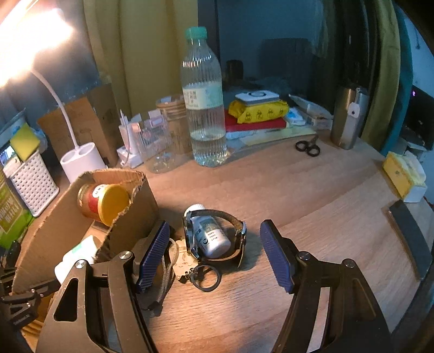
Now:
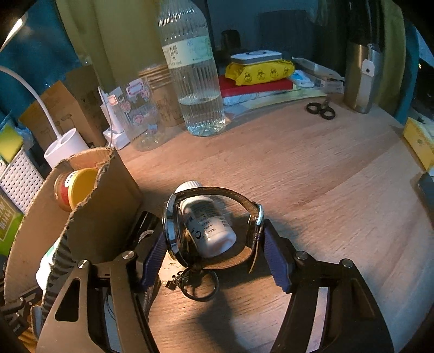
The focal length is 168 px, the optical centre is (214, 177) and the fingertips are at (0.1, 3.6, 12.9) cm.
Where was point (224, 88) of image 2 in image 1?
[227, 124]
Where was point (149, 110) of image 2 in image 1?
[162, 137]
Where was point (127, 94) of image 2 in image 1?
[149, 124]
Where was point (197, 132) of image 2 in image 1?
[202, 162]
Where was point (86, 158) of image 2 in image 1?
[112, 175]
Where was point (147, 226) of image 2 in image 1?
[167, 235]
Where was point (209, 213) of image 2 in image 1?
[213, 227]
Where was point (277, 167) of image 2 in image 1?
[265, 197]
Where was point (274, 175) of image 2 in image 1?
[262, 203]
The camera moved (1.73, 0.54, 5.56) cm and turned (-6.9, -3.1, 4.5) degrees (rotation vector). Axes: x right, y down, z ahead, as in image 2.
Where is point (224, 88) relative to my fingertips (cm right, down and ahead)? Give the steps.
Same point in image 1: (227, 124)
Lens distortion: too large to triangulate
Depth by eye ≈ 27.5 cm
Right of the camera ≈ 1.8 cm
Down from the camera ≈ -16.3 cm
From the fingertips = (right, down, depth) - fingertips = (1.8, -16.3, 27.5) - (0.1, 3.6, 12.9) = (1.7, -19.9, 14.6) cm
Between the fingers? no
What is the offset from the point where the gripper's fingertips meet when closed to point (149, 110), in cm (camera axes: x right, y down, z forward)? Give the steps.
Same point in image 1: (162, 137)
Lens distortion: too large to triangulate
Depth by eye ≈ 20.8 cm
Right of the camera ≈ -9.0 cm
Down from the camera ≈ -9.3 cm
From the fingertips = (right, down, depth) - fingertips = (-9.0, -9.3, 20.8) - (0.1, 3.6, 12.9) = (-9.1, -12.9, 7.9) cm
Between the fingers? no
